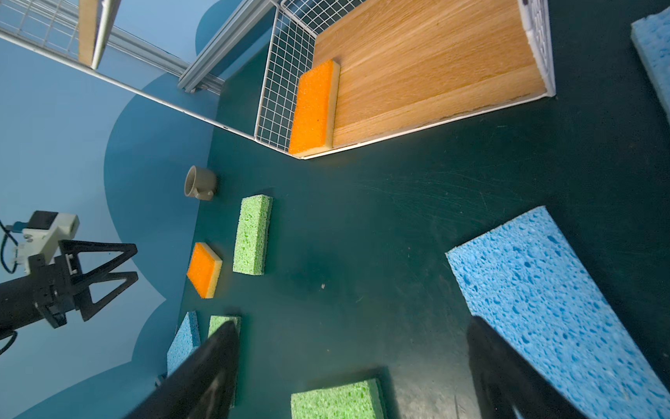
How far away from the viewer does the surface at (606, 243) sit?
0.155 meters from the camera.
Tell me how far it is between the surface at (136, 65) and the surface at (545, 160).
It comes to 0.868 meters.
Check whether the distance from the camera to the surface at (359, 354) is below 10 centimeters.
no
